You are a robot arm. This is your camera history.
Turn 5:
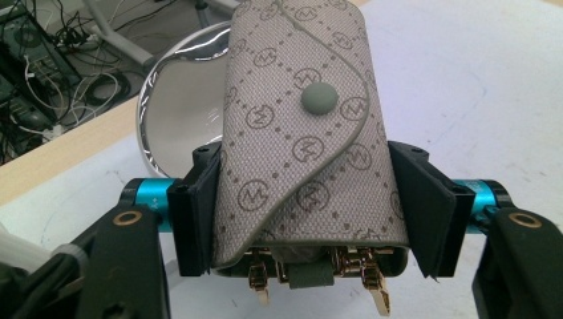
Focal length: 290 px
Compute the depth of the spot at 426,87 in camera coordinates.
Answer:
295 mm
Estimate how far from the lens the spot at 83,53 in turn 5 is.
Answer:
1463 mm
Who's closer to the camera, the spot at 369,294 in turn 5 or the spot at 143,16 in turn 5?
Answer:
The spot at 369,294 in turn 5
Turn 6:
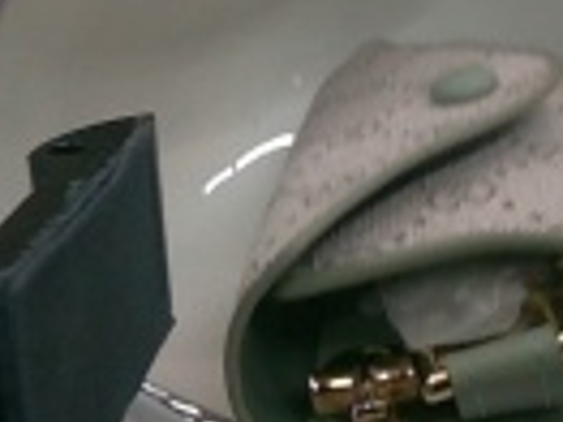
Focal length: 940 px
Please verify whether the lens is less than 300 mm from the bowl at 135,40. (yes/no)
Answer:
Yes
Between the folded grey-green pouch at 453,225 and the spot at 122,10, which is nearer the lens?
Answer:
The folded grey-green pouch at 453,225
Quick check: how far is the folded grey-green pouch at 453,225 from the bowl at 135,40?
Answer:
78 mm
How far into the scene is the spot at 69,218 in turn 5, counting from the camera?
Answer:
237 mm
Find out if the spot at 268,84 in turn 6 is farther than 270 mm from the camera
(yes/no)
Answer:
No
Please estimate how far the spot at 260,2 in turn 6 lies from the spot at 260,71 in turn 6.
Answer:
14 mm
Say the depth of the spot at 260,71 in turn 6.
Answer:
192 mm
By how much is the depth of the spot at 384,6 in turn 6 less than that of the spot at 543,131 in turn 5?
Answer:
54 mm
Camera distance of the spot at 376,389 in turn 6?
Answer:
111 mm
